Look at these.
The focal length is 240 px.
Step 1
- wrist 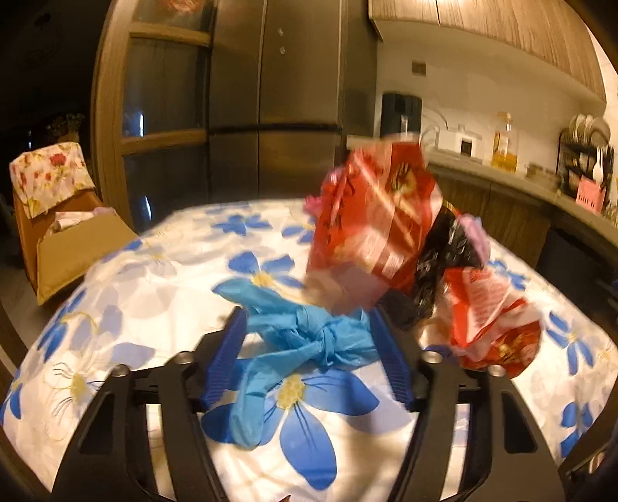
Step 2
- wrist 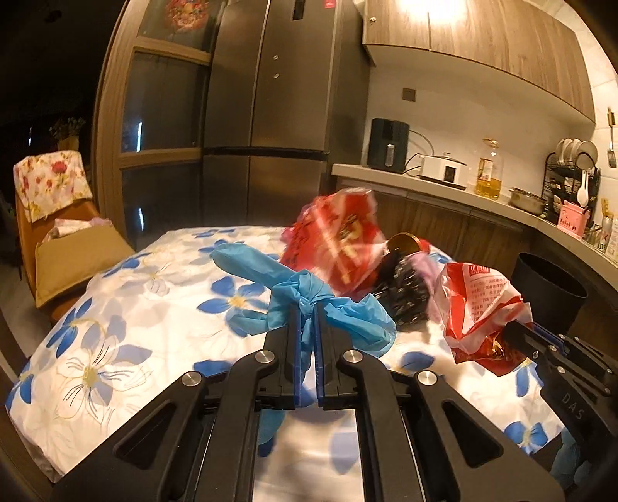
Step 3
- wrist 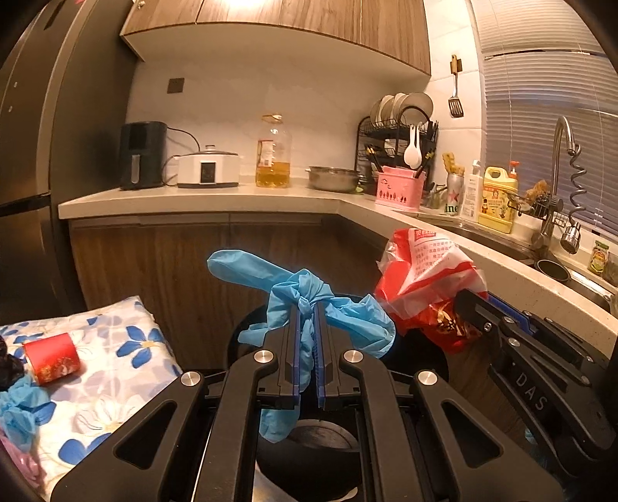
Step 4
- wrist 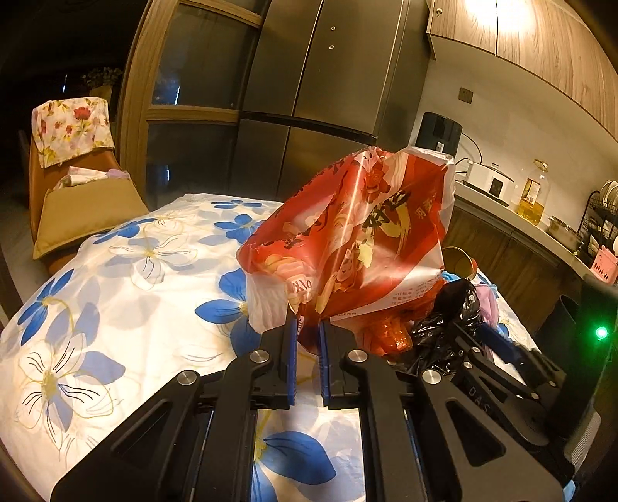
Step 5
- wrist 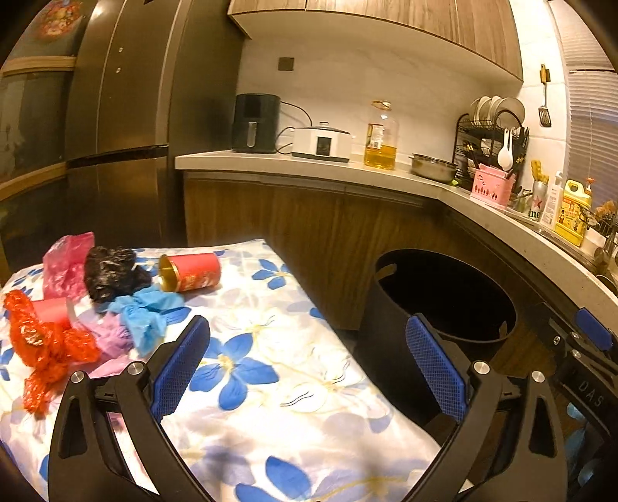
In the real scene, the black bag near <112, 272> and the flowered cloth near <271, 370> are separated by 246 mm, point to point.
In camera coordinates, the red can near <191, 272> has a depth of 296 mm.
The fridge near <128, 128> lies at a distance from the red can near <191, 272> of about 743 mm.
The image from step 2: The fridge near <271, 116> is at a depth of 912 mm.
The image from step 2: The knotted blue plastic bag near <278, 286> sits 125 mm from the camera.
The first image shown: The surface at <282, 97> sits 826 mm from the camera.
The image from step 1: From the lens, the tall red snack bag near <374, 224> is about 167 mm away.
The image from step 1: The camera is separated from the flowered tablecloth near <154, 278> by 203 mm.
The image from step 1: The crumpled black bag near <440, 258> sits 211 mm from the camera.
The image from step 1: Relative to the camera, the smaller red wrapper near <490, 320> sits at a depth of 120 mm.
